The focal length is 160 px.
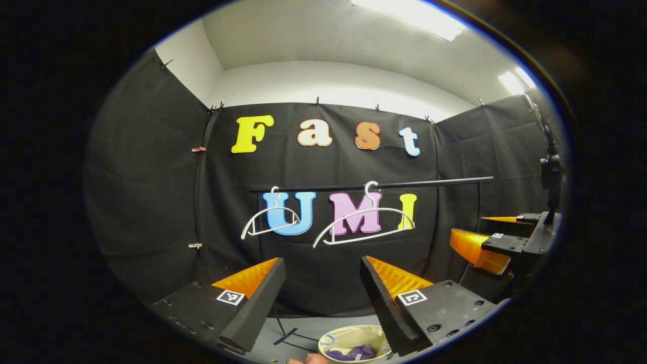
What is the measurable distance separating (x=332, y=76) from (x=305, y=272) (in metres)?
2.145

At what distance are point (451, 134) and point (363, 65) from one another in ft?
4.988

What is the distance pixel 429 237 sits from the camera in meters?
1.038

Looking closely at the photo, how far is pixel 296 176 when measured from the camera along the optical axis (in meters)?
0.993

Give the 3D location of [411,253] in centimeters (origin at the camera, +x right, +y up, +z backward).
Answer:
(67.3, -59.5, -100.7)

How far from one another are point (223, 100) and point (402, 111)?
1.970 metres

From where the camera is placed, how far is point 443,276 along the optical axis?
2.763 ft

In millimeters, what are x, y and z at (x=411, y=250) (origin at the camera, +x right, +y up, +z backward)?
(668, -564, -1008)

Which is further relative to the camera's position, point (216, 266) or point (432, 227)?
point (432, 227)

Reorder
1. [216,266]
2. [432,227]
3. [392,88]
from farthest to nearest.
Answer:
[392,88], [432,227], [216,266]

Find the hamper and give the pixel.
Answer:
(334,338)

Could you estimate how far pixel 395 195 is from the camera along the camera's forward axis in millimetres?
1047

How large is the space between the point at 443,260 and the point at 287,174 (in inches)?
56.17

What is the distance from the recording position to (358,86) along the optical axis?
1468 millimetres

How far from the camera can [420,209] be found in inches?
41.27

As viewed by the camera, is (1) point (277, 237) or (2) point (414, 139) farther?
(2) point (414, 139)

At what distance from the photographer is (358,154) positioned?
1.062 m

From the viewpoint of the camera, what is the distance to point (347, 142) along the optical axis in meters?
1.054
